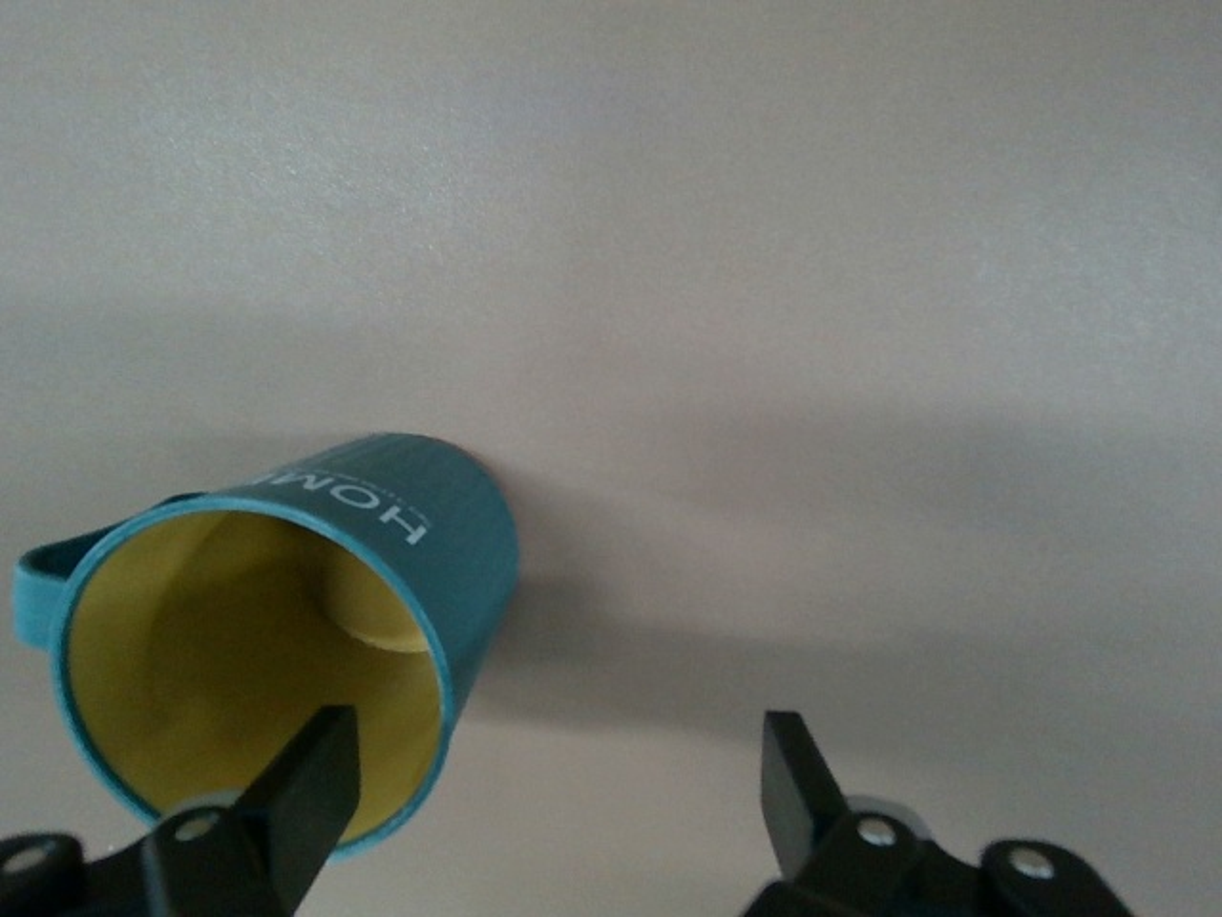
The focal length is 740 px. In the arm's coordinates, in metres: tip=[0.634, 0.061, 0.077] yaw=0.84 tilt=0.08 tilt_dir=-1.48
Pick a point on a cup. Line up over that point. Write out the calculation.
Cup: at (346, 577)
Going straight down, the gripper lands at: (593, 602)
Offset right in the image ≈ -0.080 m
Offset up in the image ≈ 0.009 m
Image right, in the arm's axes = (cos(yaw), sin(yaw)) = (cos(0.84), sin(0.84)) = (0.667, 0.745)
Image up, in the arm's axes = (-sin(yaw), cos(yaw)) = (-0.745, 0.667)
Move = offset right * image right + offset up * image up = -0.080 * (0.667, 0.745) + 0.009 * (-0.745, 0.667) = (-0.060, -0.054) m
Target = tip + move = (0.634, 0.061) + (-0.060, -0.054) = (0.574, 0.007) m
Distance to move = sqrt((-0.060)^2 + (-0.054)^2) = 0.081 m
Lined up already (within 0.02 m)? 0.081 >= 0.02, so no
